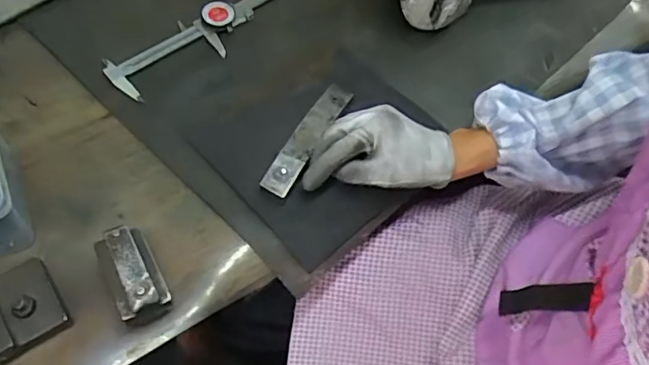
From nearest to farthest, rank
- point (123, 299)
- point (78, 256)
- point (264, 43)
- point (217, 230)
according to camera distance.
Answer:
1. point (123, 299)
2. point (78, 256)
3. point (217, 230)
4. point (264, 43)

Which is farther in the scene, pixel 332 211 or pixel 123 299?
pixel 332 211

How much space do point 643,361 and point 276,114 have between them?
37.2 cm

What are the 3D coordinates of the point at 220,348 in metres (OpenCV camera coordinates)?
(-0.117, 0.185, 0.585)

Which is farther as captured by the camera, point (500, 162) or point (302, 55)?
point (302, 55)

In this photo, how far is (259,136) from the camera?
1.719ft

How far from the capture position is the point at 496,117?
1.559 feet

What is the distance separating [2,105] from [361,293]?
16.11 inches

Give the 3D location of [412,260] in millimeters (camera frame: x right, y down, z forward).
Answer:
(88, 80, 553)

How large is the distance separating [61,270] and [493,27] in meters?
0.560

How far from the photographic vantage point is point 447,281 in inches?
21.33

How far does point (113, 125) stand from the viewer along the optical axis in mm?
514

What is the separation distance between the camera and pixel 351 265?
557 mm

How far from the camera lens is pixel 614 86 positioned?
1.486 ft

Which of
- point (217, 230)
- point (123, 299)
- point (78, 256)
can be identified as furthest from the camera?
point (217, 230)

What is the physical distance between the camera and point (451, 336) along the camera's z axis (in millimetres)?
516

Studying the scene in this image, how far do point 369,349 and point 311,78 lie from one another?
0.948 ft

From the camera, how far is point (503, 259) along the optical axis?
1.747ft

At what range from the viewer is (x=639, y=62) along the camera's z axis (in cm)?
46.1

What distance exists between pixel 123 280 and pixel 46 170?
0.534ft

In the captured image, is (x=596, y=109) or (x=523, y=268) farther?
(x=523, y=268)

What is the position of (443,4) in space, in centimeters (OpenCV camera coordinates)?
(13.1, -19.7, 60.0)

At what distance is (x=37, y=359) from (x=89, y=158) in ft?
0.616
